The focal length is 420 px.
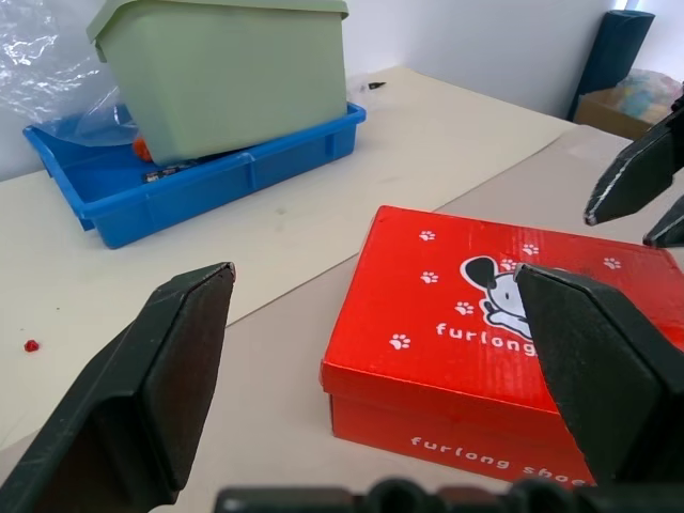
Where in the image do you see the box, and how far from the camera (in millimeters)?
(448, 321), 237 millimeters

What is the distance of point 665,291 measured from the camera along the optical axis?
0.250 meters

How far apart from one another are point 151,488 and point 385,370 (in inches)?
6.11

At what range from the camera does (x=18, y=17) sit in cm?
44.4

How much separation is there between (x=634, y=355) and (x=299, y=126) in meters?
0.475

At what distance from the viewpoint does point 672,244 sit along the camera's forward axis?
166 mm

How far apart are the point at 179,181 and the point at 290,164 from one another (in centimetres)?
13.8

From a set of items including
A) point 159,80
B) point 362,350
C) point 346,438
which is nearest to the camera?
point 362,350

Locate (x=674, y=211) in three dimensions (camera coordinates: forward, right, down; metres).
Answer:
(0.169, 0.136, -0.018)

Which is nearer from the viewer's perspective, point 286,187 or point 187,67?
point 187,67

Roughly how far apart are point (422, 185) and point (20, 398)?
0.435 m

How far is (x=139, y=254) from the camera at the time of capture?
0.411m

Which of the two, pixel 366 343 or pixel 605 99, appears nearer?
pixel 366 343

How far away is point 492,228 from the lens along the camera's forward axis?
304 millimetres

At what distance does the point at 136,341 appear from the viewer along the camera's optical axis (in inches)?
2.61

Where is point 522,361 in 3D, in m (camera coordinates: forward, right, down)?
(0.214, 0.093, 0.055)

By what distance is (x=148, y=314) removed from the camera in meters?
0.072

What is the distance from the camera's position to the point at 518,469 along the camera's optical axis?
233 millimetres
